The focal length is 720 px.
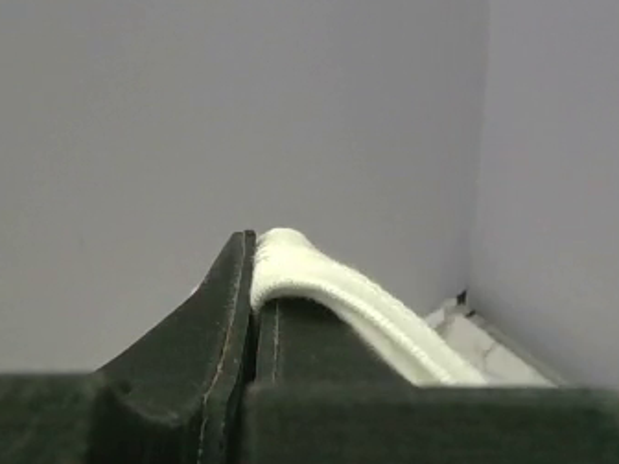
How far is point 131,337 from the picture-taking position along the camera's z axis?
78.9cm

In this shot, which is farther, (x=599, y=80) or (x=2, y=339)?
(x=599, y=80)

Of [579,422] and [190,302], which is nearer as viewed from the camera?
[579,422]

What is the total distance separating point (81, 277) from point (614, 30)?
604 mm

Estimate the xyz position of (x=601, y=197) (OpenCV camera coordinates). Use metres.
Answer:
(0.341, -0.041, 0.846)

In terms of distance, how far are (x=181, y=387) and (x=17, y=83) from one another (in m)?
0.582

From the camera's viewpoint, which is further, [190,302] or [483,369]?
[483,369]

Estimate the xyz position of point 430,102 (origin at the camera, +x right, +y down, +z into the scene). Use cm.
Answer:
(14.9, -16.1, 88.5)

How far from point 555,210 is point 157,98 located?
523mm

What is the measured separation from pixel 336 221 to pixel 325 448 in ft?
2.805

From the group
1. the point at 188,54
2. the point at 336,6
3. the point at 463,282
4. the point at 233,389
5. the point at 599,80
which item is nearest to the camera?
the point at 233,389

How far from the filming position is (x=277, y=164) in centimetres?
79.3

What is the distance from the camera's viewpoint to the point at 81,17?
59.3 cm

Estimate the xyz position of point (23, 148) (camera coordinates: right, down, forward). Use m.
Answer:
(-0.250, -0.073, 0.620)

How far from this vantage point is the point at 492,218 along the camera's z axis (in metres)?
1.017

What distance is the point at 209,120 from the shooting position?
0.715 meters

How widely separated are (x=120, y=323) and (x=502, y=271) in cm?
54.6

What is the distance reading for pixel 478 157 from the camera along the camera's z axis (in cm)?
98.8

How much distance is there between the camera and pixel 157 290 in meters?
0.778

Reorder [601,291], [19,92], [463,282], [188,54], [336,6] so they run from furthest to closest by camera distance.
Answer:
[463,282], [601,291], [336,6], [188,54], [19,92]

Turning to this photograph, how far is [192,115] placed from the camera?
2.300 feet

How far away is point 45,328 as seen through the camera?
2.363 feet

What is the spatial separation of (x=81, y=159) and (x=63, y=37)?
116 mm
